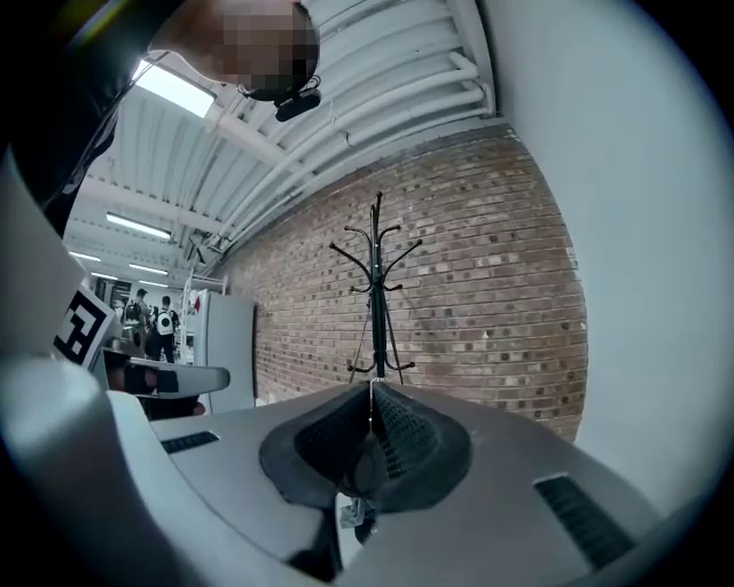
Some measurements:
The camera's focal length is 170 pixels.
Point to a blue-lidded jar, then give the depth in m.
I don't see any blue-lidded jar in this image.
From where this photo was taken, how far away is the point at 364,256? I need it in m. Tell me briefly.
About 1.14 m.
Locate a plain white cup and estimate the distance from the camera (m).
I'd need a view that shows the plain white cup, and this one doesn't.
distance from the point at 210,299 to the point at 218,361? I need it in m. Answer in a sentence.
The distance is about 0.61 m.
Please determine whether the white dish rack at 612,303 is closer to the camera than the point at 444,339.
I can't spot any white dish rack.
